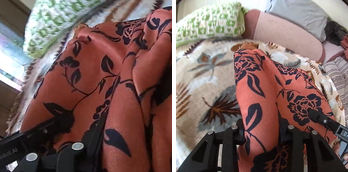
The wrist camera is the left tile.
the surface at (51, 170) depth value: 3.0 inches.
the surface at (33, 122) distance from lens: 6.6 inches.
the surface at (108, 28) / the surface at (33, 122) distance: 6.9 inches.
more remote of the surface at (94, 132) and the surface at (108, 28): The surface at (108, 28).
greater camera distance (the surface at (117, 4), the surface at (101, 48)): The surface at (117, 4).
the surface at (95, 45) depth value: 9.0 inches.
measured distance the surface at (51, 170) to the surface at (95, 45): 7.4 inches.
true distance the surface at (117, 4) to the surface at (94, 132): 17.5 inches.
